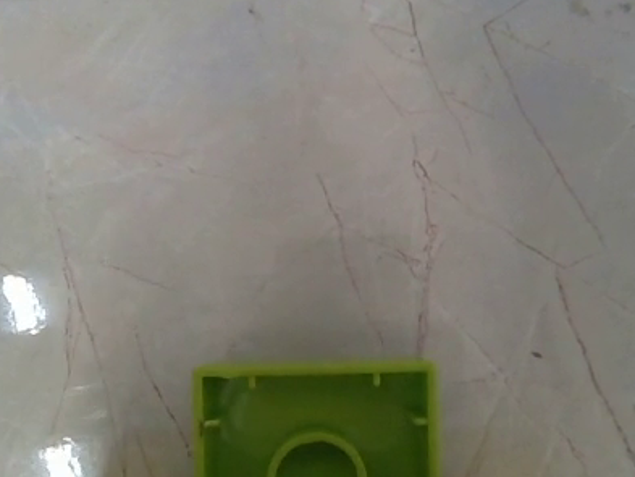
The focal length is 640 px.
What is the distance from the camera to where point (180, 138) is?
98 millimetres

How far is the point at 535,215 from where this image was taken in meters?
0.10

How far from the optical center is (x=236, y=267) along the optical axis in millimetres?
96

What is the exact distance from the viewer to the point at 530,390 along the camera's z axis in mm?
94

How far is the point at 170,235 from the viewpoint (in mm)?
96

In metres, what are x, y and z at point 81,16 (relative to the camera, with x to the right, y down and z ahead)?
(-0.037, -0.034, 0.100)

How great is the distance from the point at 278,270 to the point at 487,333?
0.03 metres

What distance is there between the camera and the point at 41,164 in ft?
0.32

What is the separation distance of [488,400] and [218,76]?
0.06 meters

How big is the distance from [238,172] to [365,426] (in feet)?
0.14

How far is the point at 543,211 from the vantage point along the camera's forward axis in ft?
0.32

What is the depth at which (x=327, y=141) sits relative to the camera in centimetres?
9.8

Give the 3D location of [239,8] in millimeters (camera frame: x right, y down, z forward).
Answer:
(-12, -35, 100)

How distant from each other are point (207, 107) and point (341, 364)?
1.74 inches

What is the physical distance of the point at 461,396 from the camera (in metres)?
0.09

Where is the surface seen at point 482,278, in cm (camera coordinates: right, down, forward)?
(2.5, 0.6, 9.5)
